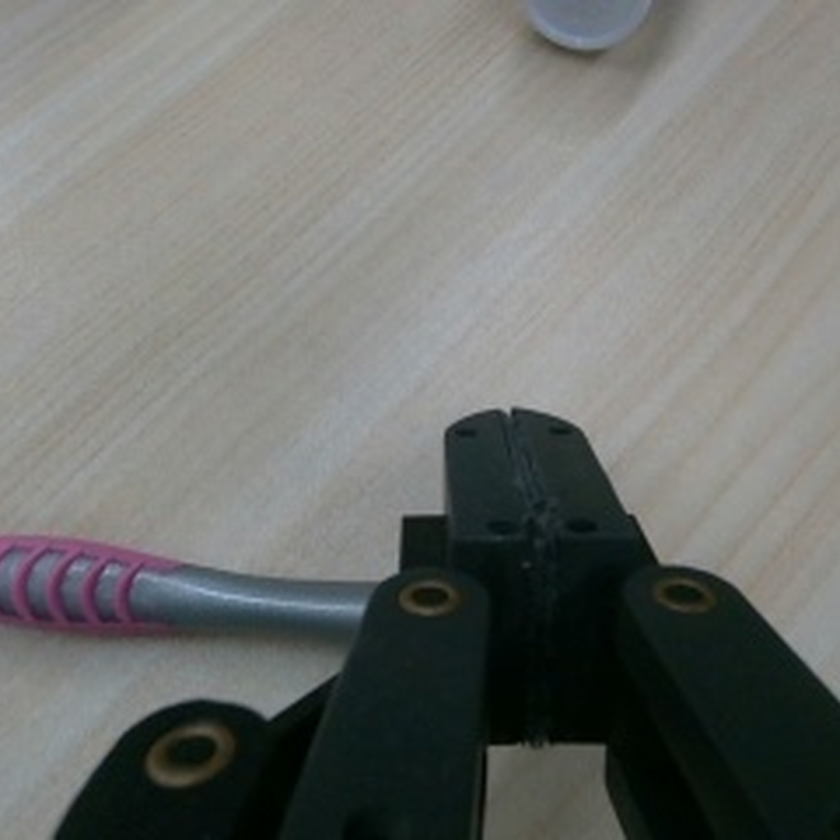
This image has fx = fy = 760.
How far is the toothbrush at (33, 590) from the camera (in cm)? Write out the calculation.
Physical size ≈ 1.3 cm
Opposite edges: (30, 626), (40, 535)
Size in pixels = √((40 − 30)² + (626 − 535)²) = 92 px
Depth = focal length × physical size / size in pixels = 760 × 1.3 / 92 = 10.7 cm
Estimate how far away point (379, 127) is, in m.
0.15
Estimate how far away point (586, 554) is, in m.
0.08
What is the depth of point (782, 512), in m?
0.12
